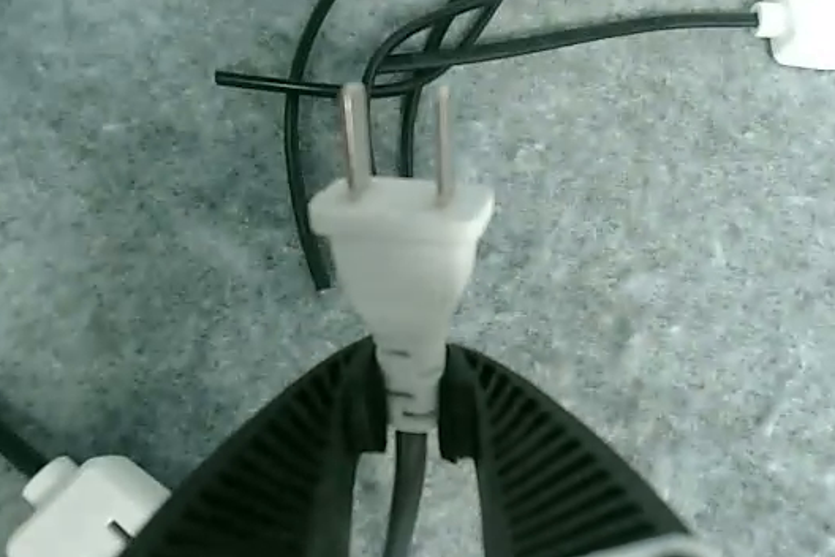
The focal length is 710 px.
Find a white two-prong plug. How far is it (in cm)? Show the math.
Location: (399, 244)
Edge pixels: (310, 228), (472, 272)
Apparent size = √((472 − 310)² + (272 − 228)²) = 168 px
Actual size ≈ 2.2 cm
Distance = focal length × actual size ÷ apparent size = 710 × 2.2 ÷ 168 = 9.3 cm
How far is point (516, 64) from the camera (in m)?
0.226
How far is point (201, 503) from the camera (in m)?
0.083
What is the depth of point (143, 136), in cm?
20.3
